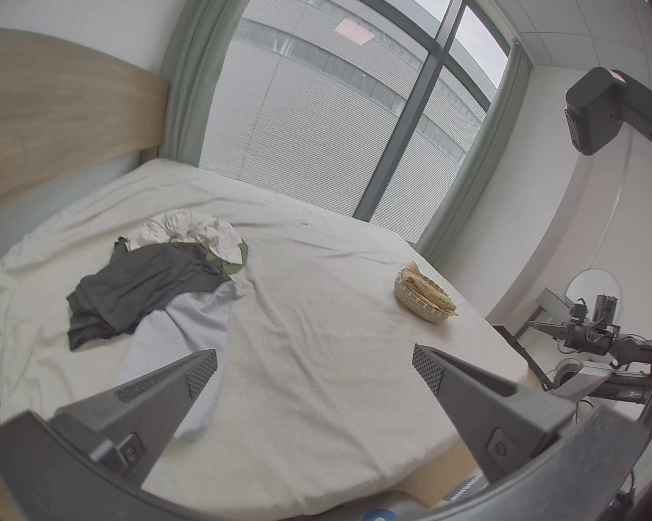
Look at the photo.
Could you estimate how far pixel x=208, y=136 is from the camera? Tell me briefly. Measured from the camera, pixel x=208, y=136 is 42.3 inches away.
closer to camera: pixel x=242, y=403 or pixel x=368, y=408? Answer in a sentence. Of the two, pixel x=242, y=403 and pixel x=368, y=408, the one nearest the camera is pixel x=242, y=403.
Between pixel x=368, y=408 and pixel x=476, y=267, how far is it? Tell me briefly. The distance separating pixel x=476, y=267 and pixel x=368, y=408 is roughly 80.2 inches.
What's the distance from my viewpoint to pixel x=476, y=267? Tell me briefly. The camera depth at pixel x=476, y=267 is 71.9 inches.
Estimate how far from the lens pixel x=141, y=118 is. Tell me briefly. Pixel x=141, y=118 sits 24.2 inches from the camera.
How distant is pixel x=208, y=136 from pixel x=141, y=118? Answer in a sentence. Pixel x=208, y=136 lies at a distance from pixel x=141, y=118 of about 19.4 inches.
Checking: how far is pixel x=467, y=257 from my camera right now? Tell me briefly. In camera coordinates, pixel x=467, y=257 has a depth of 75.1 inches.
